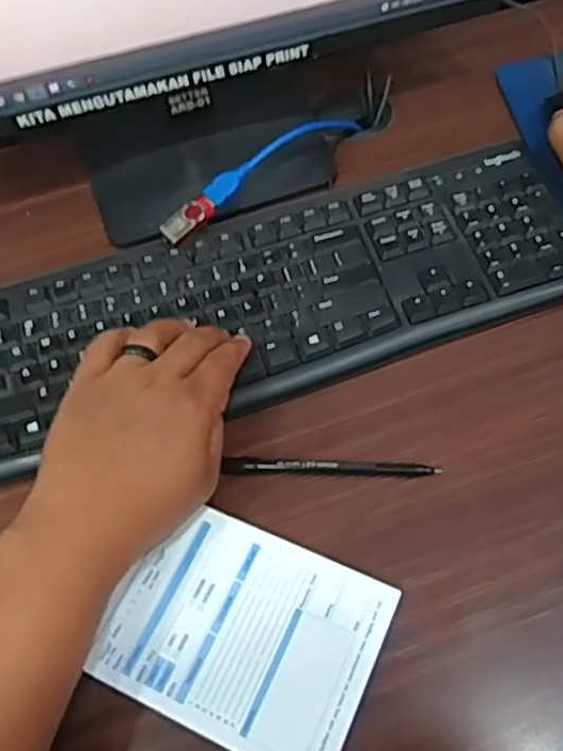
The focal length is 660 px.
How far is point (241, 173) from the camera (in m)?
0.501
